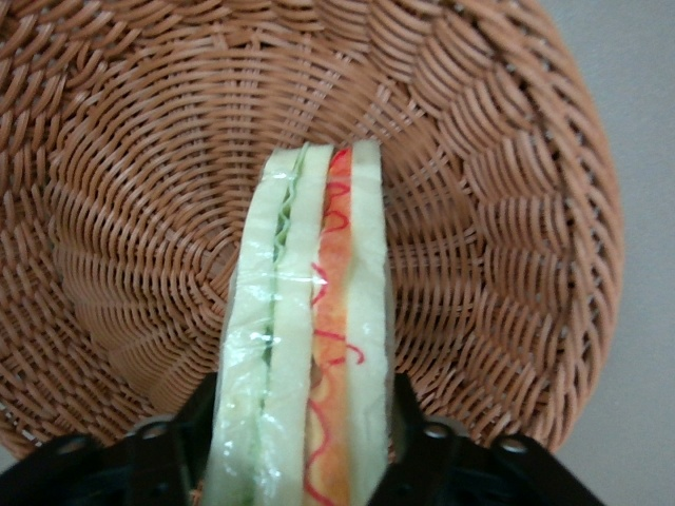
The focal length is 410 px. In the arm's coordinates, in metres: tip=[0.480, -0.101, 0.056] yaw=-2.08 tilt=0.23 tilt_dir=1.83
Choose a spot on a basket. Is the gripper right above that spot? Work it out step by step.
Basket: at (505, 211)
Going straight down, the gripper lands at: (329, 336)
Gap right in the picture ≈ 0.073 m
Gap up in the picture ≈ 0.067 m
Picture right, in the arm's axes = (cos(yaw), sin(yaw)) = (cos(-2.08), sin(-2.08)) = (-0.487, -0.873)
Picture up, in the arm's axes = (-sin(yaw), cos(yaw)) = (0.873, -0.487)
Move = gap right × picture right + gap up × picture up = 0.073 × (-0.487, -0.873) + 0.067 × (0.873, -0.487) = (0.023, -0.096) m
New position = tip + move = (0.480, -0.101) + (0.023, -0.096) = (0.503, -0.197) m
Length of the move = √(0.023² + (-0.096)²) = 0.099 m
Lined up (within 0.02 m)? 0.099 ≥ 0.02, so no
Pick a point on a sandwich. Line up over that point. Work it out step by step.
Sandwich: at (307, 349)
Going straight down, the gripper lands at: (329, 336)
Gap right in the picture ≈ 0.007 m (as if seen from straight overhead; perspective puts the point's pixel left of the landing spot)
Gap up in the picture ≈ 0.036 m (as if seen from straight overhead; perspective puts the point's pixel below the landing spot)
Picture right, in the arm's axes = (cos(yaw), sin(yaw)) = (cos(-2.08), sin(-2.08)) = (-0.487, -0.873)
Picture up, in the arm's axes = (-sin(yaw), cos(yaw)) = (0.873, -0.487)
Move = gap right × picture right + gap up × picture up = 0.007 × (-0.487, -0.873) + 0.036 × (0.873, -0.487) = (0.028, -0.024) m
New position = tip + move = (0.480, -0.101) + (0.028, -0.024) = (0.508, -0.125) m
Length of the move = √(0.028² + (-0.024)²) = 0.037 m
Lined up before moving (within 0.02 m)? 0.037 ≥ 0.02, so no
